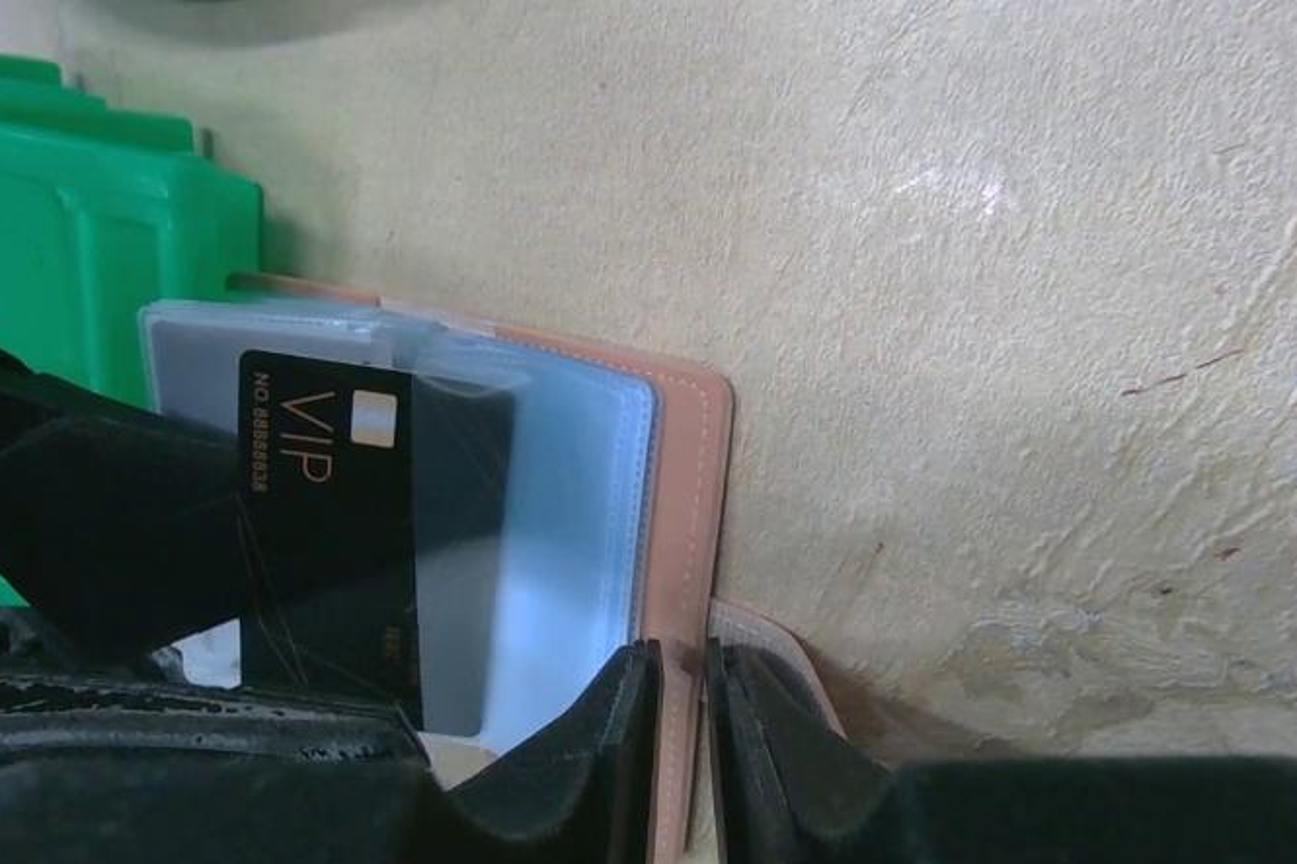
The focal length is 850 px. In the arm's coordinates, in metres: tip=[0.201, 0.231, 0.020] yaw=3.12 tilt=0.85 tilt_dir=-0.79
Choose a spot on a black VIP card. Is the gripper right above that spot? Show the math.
Black VIP card: at (328, 623)
Going straight down, the gripper lands at: (715, 615)
Error right in the image ≈ -0.082 m
Error up in the image ≈ -0.014 m
Image right, in the arm's axes = (cos(yaw), sin(yaw)) = (cos(3.12), sin(3.12)) = (-1.000, 0.022)
Image up, in the arm's axes = (-sin(yaw), cos(yaw)) = (-0.022, -1.000)
Move = error right * image right + error up * image up = -0.082 * (-1.000, 0.022) + (-0.014) * (-0.022, -1.000) = (0.082, 0.012) m
Target = tip + move = (0.201, 0.231) + (0.082, 0.012) = (0.283, 0.243) m
Length of the move = sqrt(0.082^2 + 0.012^2) = 0.083 m
Lined up (within 0.02 m)? 0.083 >= 0.02, so no
